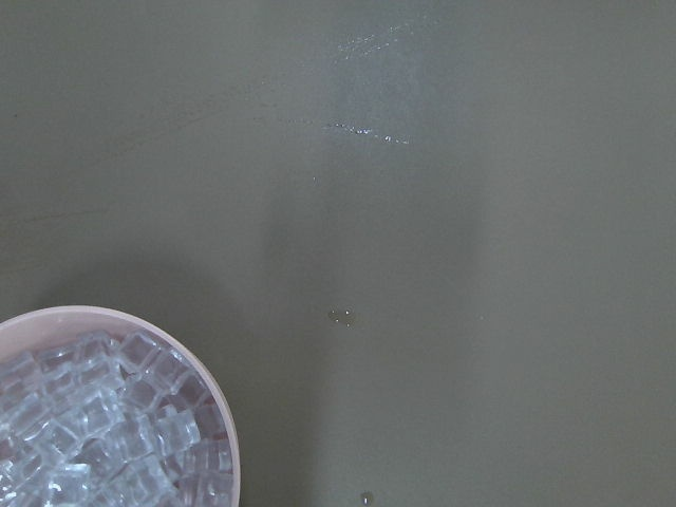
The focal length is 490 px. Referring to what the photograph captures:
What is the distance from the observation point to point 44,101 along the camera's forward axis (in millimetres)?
413

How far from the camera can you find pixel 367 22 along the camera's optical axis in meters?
0.425

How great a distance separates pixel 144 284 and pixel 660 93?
0.457m

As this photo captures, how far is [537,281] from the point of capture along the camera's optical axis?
387mm

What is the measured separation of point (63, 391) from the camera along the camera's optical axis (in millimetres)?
318

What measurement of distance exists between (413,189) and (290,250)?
4.40 inches

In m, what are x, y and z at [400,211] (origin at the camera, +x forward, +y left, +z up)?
(0.397, -0.050, 0.033)

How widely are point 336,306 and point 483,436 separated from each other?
0.484 ft

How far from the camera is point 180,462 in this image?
315 millimetres

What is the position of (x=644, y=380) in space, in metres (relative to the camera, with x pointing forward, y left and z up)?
(0.374, -0.235, -0.099)

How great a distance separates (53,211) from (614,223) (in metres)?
0.455

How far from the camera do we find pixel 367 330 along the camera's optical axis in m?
0.381

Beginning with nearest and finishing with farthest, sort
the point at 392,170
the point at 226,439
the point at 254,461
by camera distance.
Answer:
the point at 226,439 → the point at 254,461 → the point at 392,170

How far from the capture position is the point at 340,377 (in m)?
0.375

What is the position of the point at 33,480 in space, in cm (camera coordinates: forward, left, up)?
(30.0, 18.9, -14.1)

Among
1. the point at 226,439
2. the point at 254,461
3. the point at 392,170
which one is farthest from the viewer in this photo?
the point at 392,170

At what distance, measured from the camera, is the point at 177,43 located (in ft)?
1.384

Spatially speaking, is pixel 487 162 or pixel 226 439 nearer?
pixel 226 439

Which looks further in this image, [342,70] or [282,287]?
[342,70]

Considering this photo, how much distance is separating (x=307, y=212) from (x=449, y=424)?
0.197 metres

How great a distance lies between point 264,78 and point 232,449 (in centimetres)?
29.5

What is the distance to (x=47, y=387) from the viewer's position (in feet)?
1.050
